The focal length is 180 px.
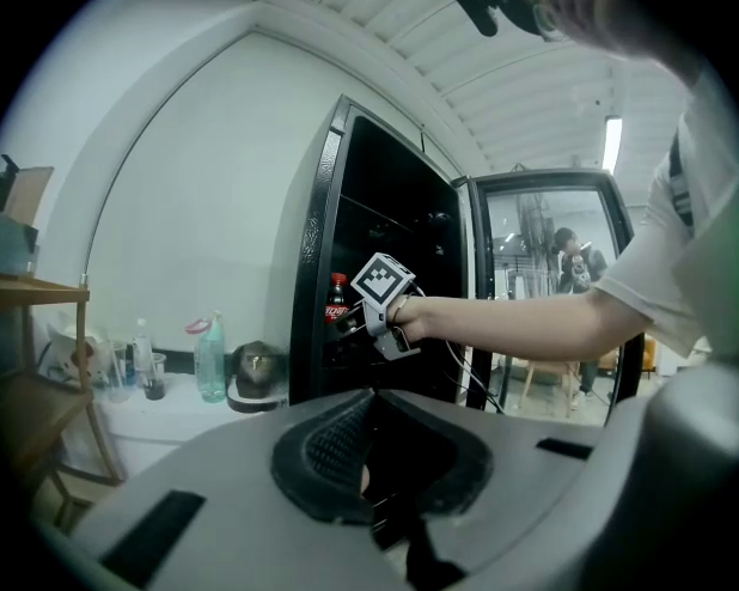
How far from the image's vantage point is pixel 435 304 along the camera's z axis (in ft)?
0.843

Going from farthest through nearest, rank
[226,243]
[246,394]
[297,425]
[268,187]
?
[268,187]
[226,243]
[246,394]
[297,425]

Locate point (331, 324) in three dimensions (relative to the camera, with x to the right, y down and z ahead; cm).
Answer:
(-5.8, 4.5, 27.3)

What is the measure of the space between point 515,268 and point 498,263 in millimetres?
46

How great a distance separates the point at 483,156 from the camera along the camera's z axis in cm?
188.4

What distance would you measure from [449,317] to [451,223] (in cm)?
29.5

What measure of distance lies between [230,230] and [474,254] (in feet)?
2.663

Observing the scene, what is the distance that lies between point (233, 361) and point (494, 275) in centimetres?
85.3

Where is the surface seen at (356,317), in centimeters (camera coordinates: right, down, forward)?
(-1.9, 3.4, 27.3)

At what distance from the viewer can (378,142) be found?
28.4cm

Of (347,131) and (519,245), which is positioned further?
(519,245)

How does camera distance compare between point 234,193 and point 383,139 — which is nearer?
point 383,139

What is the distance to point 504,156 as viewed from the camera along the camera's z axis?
5.850ft

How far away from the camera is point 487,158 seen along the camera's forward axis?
193.1 centimetres

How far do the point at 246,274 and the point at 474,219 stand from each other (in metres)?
0.760

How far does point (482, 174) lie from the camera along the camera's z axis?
2.050 meters

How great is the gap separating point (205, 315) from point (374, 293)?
65.4 centimetres

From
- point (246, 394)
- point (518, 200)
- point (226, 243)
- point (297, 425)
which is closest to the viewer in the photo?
point (297, 425)

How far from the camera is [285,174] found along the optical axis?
695 mm

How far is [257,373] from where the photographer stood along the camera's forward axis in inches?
19.50

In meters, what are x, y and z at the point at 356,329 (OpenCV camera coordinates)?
(-0.019, 0.052, 0.273)

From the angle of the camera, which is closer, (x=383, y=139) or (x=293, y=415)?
(x=293, y=415)

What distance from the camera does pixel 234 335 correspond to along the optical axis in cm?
57.4
